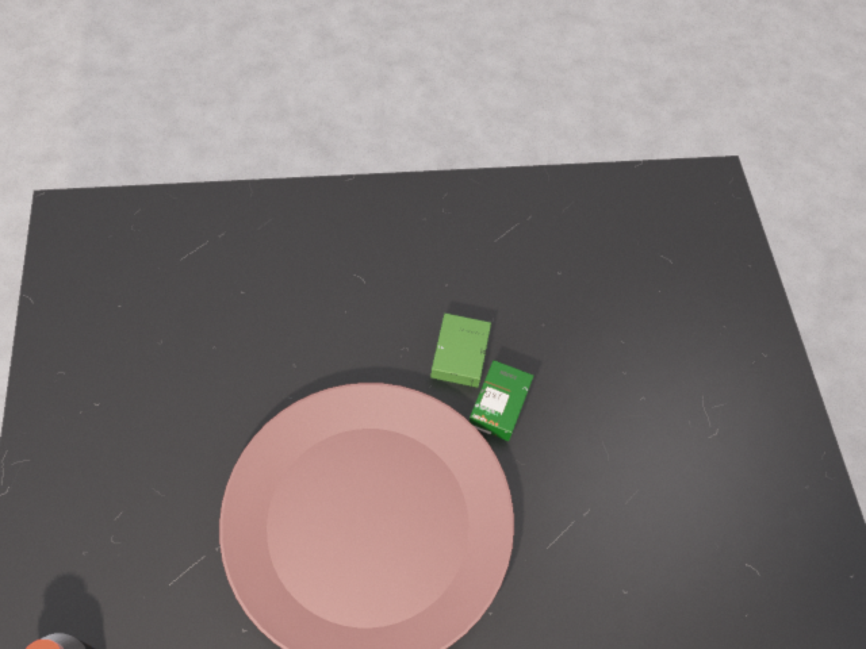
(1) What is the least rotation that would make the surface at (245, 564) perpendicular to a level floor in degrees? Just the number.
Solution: 60
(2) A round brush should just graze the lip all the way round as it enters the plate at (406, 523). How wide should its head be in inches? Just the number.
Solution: 10
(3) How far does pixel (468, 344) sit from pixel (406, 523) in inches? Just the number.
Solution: 8
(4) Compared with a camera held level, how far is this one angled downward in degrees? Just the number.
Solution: 62
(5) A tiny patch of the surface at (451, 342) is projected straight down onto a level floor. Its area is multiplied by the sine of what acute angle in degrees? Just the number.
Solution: 90
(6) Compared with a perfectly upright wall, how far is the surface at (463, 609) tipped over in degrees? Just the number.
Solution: 60
